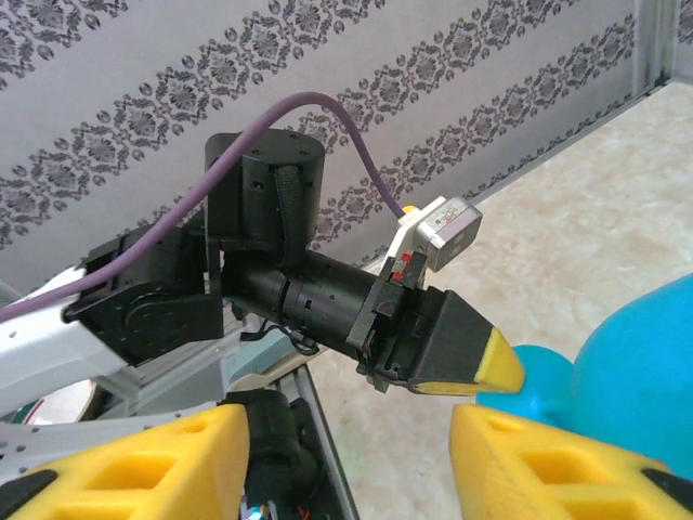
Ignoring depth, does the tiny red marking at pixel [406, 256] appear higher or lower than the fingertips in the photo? Higher.
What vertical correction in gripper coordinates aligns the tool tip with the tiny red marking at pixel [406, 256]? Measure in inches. 1.4in down.
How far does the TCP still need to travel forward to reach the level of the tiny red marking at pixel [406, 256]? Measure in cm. ~16.5cm.
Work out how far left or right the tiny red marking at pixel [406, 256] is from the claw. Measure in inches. 1.4in to the right.
